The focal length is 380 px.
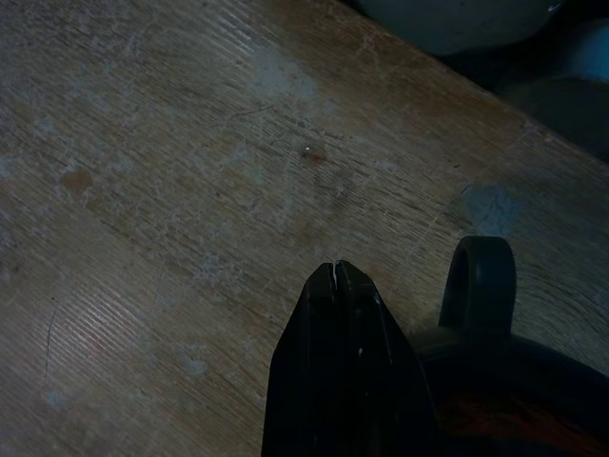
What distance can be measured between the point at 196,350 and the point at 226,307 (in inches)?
1.12

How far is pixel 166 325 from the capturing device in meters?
0.19

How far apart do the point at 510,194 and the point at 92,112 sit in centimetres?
20.1

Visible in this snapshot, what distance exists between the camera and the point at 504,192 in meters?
0.16

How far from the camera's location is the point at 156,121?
0.18 meters

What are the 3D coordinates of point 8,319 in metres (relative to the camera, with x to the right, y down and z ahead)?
(-0.160, 0.049, 0.202)

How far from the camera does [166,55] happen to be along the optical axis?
18.0 cm

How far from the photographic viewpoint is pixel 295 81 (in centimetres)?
17.2

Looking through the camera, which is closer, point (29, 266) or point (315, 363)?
point (315, 363)

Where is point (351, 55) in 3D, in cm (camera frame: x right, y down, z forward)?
(2.1, -7.7, 16.7)

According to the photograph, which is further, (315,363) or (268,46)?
(268,46)

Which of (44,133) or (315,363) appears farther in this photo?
(44,133)

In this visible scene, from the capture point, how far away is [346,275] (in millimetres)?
94

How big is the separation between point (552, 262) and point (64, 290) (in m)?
0.24

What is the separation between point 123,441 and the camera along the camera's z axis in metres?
0.20

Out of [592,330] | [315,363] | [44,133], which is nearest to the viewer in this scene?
[315,363]

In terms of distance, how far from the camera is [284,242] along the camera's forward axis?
0.18 metres

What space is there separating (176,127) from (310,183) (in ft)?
0.23

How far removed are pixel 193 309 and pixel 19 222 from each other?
105 millimetres

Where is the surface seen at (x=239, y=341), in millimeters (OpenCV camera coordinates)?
(-32, 55, 185)

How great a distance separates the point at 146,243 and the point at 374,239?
112mm

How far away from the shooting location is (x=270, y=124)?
0.575ft

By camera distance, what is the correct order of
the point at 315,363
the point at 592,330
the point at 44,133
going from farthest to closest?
the point at 44,133 > the point at 592,330 > the point at 315,363
